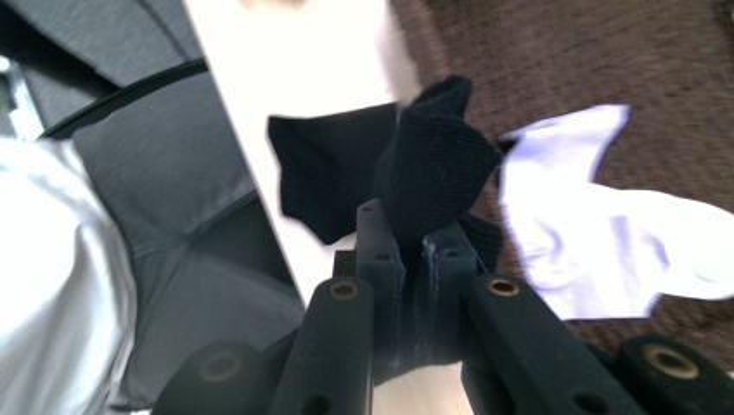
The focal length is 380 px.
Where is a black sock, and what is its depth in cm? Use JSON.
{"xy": [329, 147], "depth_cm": 34.7}
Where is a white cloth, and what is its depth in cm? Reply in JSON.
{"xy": [618, 246], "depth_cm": 30.9}
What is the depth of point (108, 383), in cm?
44.6
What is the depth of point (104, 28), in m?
1.175
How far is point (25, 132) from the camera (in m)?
1.202
